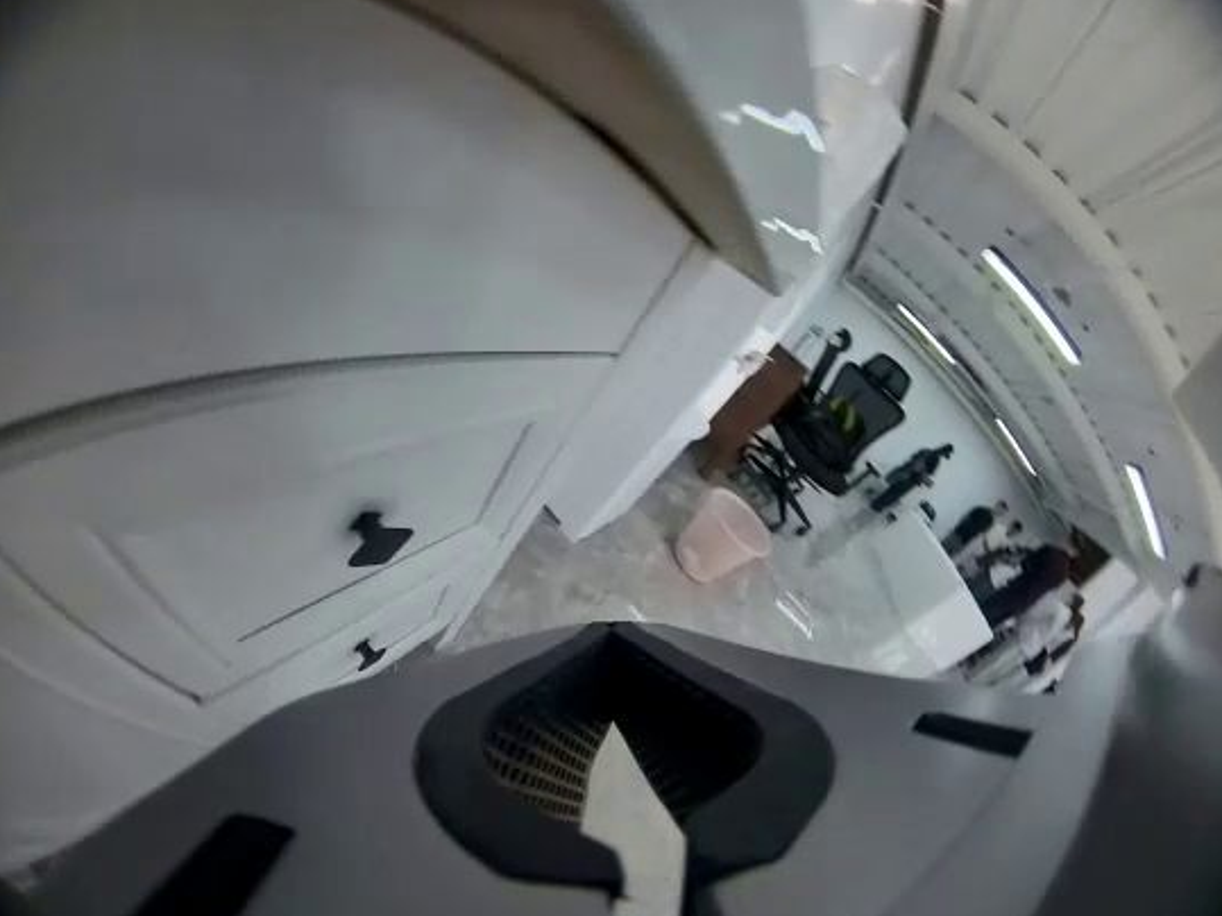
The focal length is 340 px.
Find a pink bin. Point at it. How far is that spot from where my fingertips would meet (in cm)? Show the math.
Where the fingertips would meet: at (627, 619), depth ≈ 11.0 cm
Pink bin: at (724, 533), depth ≈ 103.8 cm
Forward = object depth - fingertip depth = 103.8 - 11.0 = 92.8 cm
Right of the fingertips ≈ 37.1 cm
Down from the fingertips ≈ 17.7 cm
Distance = √(forward² + right² + down²) = √(92.8² + 37.1² + 17.7²) = 101.5 cm
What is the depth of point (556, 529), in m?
0.991
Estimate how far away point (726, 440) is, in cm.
167.1
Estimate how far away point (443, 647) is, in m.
0.579
